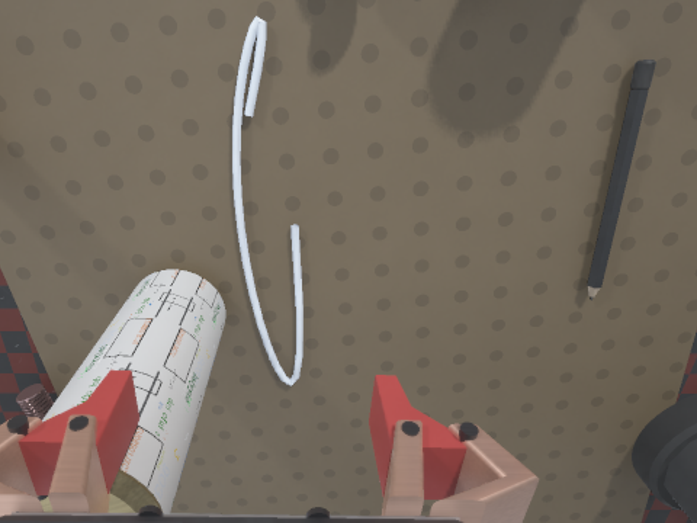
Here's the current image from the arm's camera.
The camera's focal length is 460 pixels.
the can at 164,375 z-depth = 17 cm.
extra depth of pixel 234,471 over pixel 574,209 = 6 cm.
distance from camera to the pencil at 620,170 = 23 cm.
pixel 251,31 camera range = 19 cm.
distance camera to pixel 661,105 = 23 cm.
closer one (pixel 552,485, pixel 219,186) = Pixel 219,186.
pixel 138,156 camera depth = 21 cm.
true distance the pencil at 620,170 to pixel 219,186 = 20 cm.
